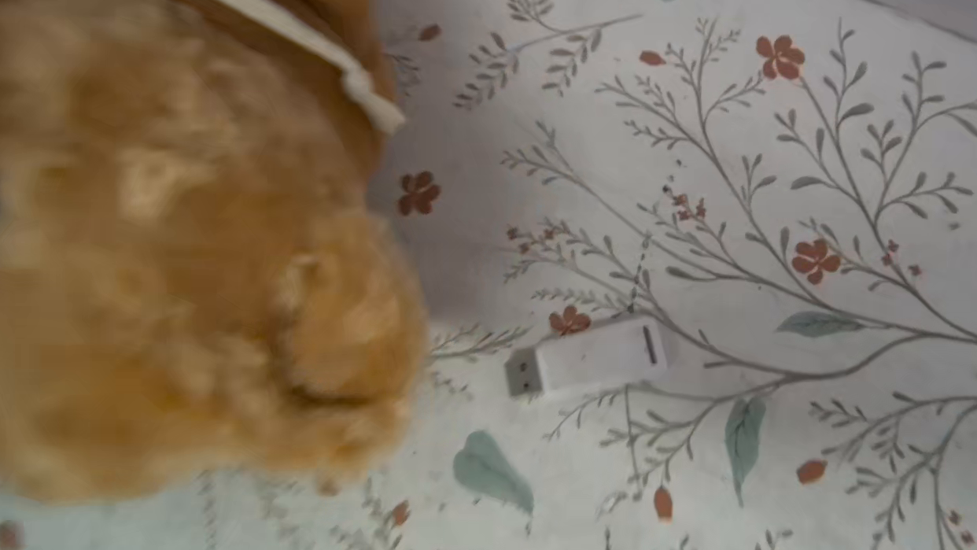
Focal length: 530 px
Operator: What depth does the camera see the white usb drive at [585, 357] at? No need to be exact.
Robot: ~18 cm
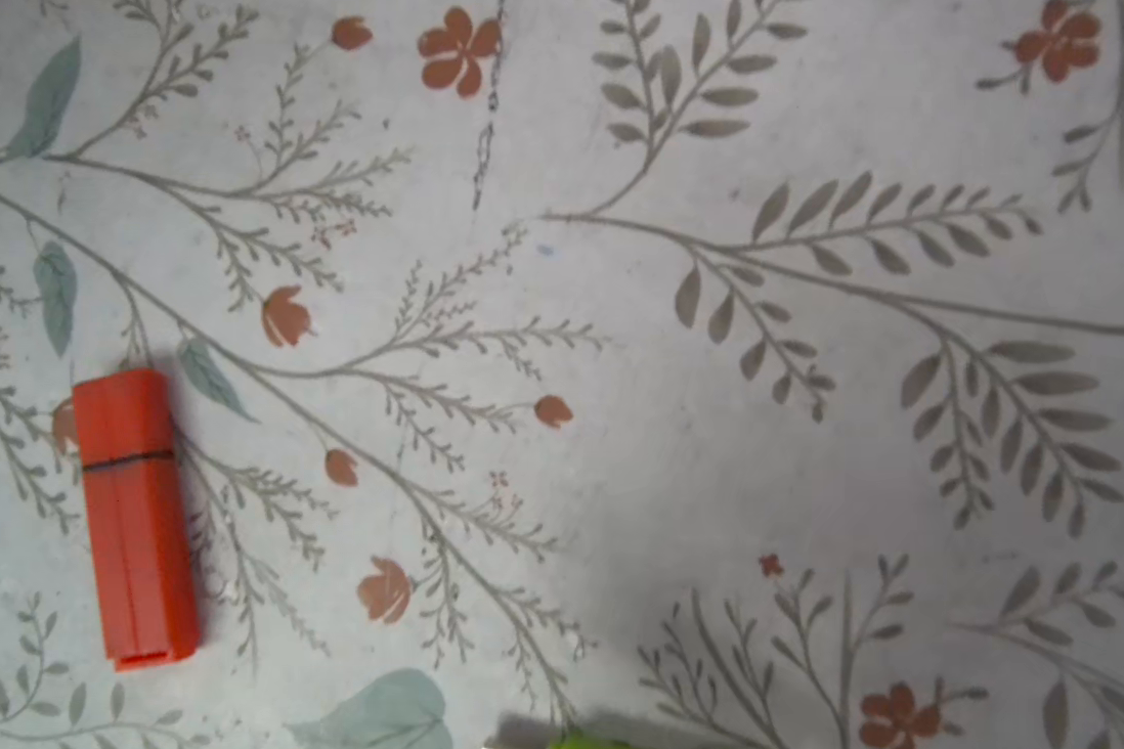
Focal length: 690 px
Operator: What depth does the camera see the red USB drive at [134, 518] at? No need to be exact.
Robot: ~14 cm
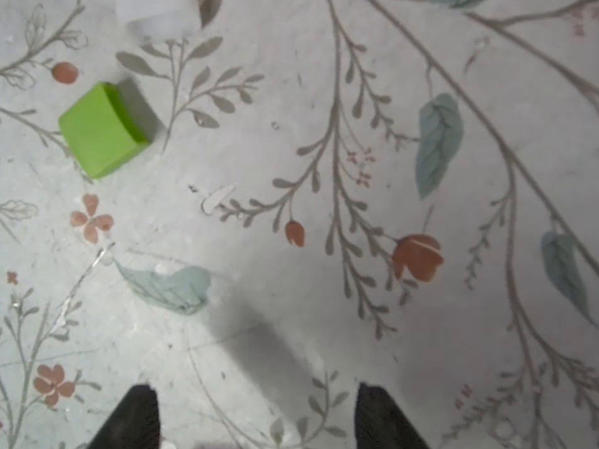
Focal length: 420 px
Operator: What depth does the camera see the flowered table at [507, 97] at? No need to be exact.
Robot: ~10 cm
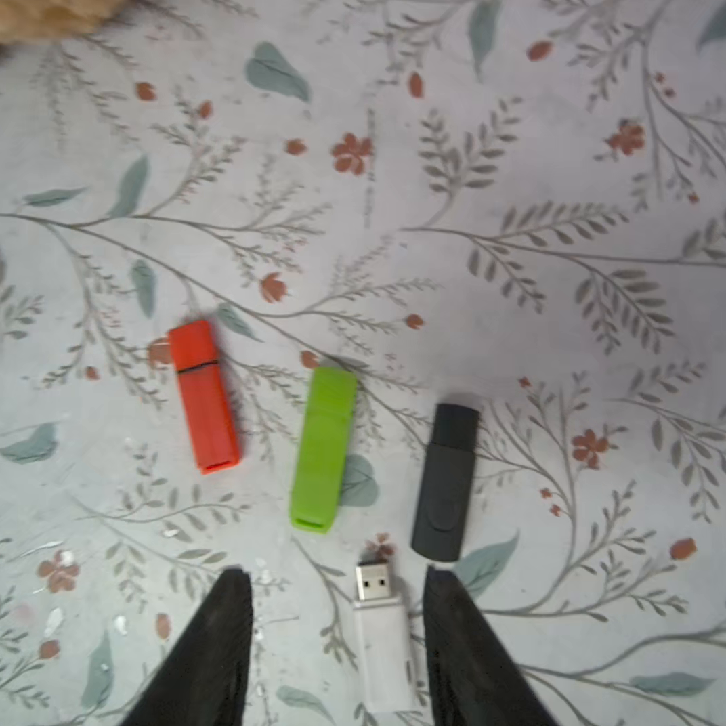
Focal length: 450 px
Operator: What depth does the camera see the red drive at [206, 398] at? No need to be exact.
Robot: ~18 cm
